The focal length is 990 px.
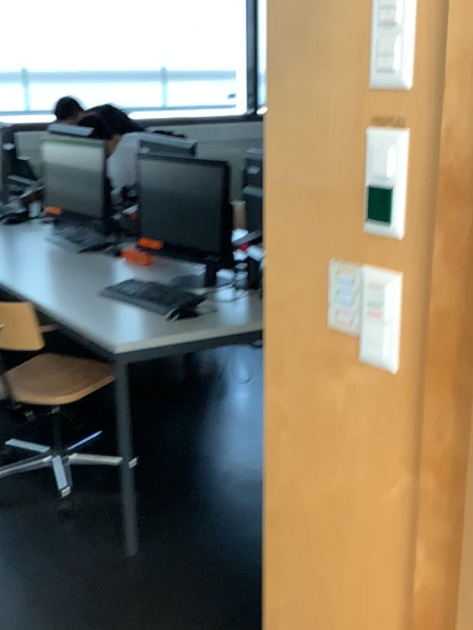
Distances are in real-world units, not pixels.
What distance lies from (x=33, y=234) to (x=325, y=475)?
11.6ft

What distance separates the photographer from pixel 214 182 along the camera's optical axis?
3684mm

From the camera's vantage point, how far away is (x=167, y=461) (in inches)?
162

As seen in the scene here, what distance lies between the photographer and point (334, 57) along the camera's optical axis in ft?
4.78

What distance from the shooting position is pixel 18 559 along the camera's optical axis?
127 inches

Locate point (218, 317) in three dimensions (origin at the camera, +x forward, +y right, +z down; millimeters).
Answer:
(3363, -59, 11)

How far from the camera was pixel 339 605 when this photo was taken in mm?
1607

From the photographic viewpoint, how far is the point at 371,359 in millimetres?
1463

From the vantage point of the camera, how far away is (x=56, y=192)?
493 cm

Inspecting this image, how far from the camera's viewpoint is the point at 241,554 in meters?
3.28

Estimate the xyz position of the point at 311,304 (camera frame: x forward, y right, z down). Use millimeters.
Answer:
(1588, 120, -17)

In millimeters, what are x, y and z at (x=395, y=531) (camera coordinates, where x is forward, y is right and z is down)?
(1467, 238, 324)

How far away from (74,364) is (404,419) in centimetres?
236

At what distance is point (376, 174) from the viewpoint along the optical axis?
1.41m
